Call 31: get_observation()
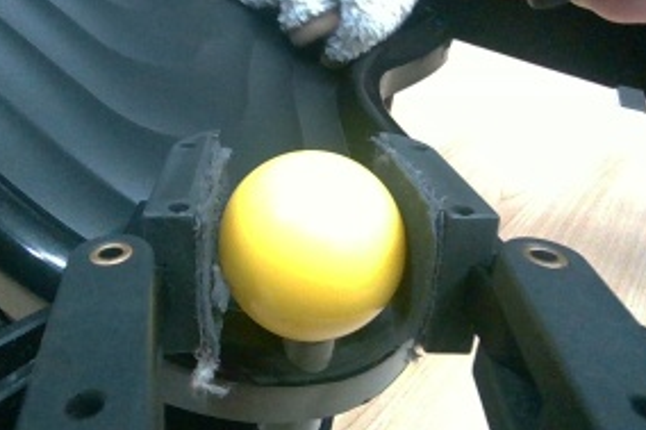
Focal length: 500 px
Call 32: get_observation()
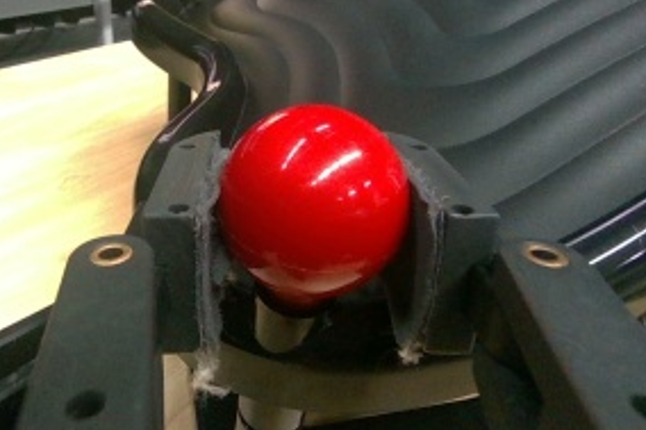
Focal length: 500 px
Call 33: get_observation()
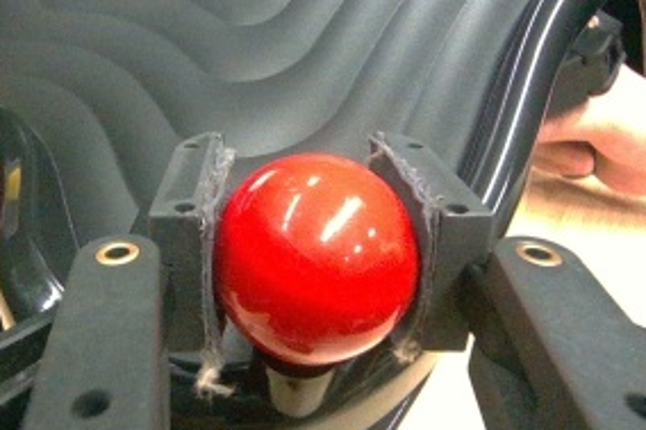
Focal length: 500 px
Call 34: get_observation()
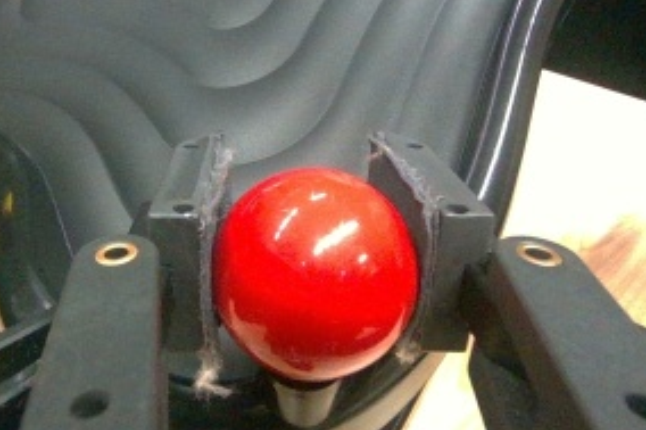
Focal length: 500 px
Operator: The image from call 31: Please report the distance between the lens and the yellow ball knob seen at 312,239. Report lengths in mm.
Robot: 79
